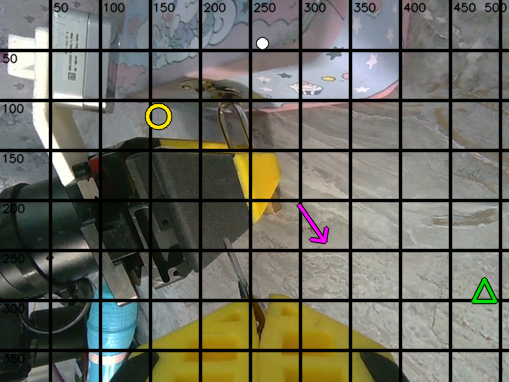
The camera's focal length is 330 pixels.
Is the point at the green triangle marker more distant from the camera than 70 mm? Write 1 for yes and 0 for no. 1
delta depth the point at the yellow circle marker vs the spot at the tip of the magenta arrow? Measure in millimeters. 158 mm
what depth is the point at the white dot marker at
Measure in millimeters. 123 mm
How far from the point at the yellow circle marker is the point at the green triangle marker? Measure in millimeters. 310 mm
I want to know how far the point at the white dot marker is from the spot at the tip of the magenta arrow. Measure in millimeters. 109 mm
